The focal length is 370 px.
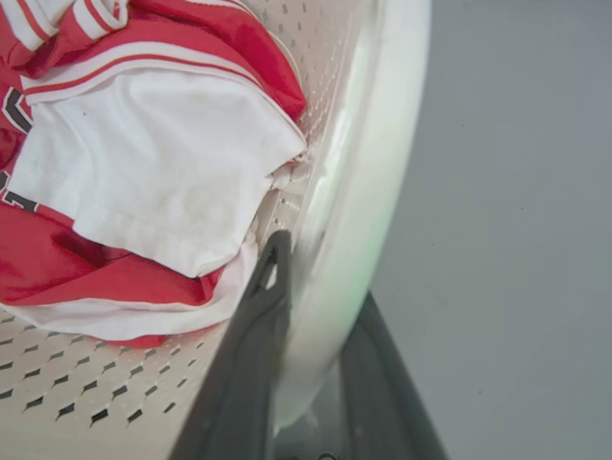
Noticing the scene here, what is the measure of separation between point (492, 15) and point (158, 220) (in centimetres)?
40.9

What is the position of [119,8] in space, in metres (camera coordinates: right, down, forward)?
(-0.100, -0.119, 0.194)

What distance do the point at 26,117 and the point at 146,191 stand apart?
0.267 feet

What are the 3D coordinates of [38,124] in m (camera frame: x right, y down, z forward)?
(-0.141, -0.056, 0.192)

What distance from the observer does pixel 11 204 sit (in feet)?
0.637

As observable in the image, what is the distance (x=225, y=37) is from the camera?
0.704 feet

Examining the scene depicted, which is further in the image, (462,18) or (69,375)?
(462,18)

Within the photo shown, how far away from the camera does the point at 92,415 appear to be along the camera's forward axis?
0.153m

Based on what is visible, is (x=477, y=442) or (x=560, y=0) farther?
(x=560, y=0)

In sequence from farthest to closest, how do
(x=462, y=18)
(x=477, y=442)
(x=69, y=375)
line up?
(x=462, y=18) > (x=477, y=442) > (x=69, y=375)

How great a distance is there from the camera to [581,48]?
397 millimetres

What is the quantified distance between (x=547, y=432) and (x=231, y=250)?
0.963 ft

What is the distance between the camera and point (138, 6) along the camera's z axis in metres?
0.202

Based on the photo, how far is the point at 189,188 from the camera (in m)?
0.207

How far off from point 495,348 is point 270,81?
0.870 ft

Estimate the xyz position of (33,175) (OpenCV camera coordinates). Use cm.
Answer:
(-14.1, -2.8, 18.8)

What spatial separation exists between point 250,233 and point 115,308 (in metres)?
0.083

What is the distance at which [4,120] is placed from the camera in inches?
8.06

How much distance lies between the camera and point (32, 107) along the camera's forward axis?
194mm

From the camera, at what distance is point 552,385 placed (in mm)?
304

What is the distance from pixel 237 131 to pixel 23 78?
4.64 inches

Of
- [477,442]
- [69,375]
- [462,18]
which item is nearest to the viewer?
[69,375]

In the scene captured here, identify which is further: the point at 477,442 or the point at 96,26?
the point at 477,442
